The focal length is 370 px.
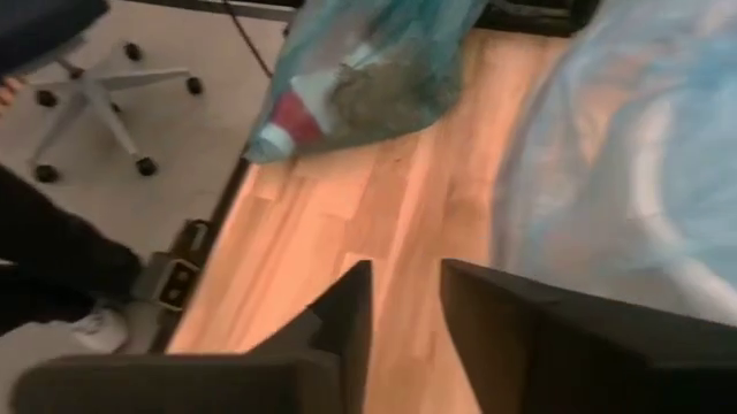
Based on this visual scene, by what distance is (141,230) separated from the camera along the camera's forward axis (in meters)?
1.260

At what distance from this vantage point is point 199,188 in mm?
1311

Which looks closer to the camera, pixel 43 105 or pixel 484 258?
pixel 484 258

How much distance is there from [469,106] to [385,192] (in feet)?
0.502

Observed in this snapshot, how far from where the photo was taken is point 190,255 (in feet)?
1.214

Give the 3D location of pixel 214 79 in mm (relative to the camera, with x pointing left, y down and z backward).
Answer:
(639, -533, -1526)

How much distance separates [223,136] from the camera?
55.01 inches

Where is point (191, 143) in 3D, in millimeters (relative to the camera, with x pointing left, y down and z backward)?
(672, -250, -1400)

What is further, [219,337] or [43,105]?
[43,105]

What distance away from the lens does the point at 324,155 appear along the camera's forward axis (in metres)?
0.437

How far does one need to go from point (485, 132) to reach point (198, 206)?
3.662ft

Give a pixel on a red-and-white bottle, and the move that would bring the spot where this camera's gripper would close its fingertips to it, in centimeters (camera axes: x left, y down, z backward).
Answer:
[294, 120], offset (9.0, -11.3, -28.3)

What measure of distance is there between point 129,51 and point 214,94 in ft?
1.582

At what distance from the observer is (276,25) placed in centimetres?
157.3

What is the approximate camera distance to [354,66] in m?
0.373

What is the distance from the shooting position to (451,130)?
43.8cm

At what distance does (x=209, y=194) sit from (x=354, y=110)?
1.049 m

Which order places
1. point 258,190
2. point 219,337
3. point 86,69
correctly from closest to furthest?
point 219,337 < point 258,190 < point 86,69
